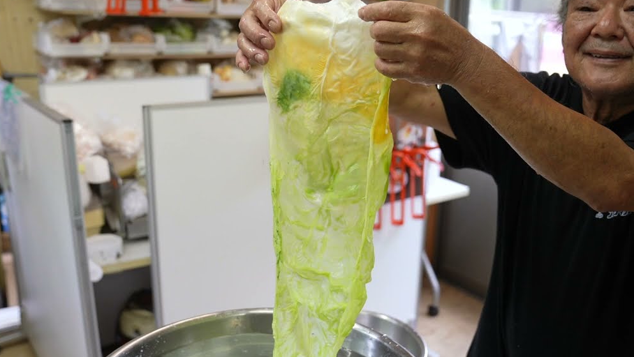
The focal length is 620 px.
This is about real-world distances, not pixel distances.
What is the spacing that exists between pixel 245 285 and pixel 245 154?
0.53 metres

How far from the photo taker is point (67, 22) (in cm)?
341

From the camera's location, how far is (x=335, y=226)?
1.03 m

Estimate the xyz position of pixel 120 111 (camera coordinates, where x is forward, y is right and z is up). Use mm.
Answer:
(3168, -985, 337)

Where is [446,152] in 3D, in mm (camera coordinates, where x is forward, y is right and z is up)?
(1488, 315, 62)

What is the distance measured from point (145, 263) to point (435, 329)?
6.11ft

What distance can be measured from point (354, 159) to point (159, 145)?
1.31 meters

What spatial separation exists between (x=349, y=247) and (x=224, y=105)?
133 centimetres

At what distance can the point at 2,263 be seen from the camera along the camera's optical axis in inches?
131

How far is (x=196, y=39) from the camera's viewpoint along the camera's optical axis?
3743 millimetres

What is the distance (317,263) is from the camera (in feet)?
3.44

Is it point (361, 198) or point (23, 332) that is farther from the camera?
point (23, 332)

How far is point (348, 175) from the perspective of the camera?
1008 millimetres

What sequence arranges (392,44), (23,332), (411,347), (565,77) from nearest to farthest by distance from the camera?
(392,44), (565,77), (411,347), (23,332)

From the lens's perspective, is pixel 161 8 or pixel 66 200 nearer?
pixel 66 200

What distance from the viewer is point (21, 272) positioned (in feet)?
10.6

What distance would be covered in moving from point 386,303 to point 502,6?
6.62ft

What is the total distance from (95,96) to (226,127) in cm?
114

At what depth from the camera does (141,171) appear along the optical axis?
8.87 ft

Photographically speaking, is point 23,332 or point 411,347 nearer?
point 411,347

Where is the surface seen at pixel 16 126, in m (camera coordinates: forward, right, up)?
(2.70, -1.28, 0.22)

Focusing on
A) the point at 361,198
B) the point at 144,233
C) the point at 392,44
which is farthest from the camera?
the point at 144,233

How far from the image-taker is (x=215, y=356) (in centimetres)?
120
